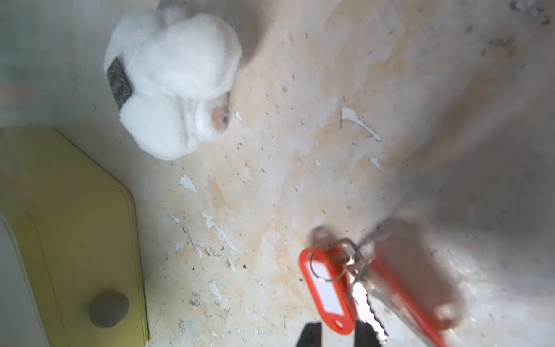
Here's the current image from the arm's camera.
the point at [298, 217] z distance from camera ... 151mm.
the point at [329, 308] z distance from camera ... 142mm.
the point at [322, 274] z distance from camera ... 136mm.
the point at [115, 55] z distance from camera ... 153mm.
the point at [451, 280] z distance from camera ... 101mm.
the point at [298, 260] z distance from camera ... 148mm.
